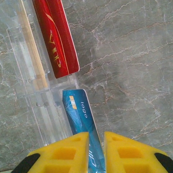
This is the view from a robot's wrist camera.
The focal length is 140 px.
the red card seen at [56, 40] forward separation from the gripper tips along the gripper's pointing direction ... 39 mm
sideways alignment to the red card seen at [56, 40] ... 29 mm left
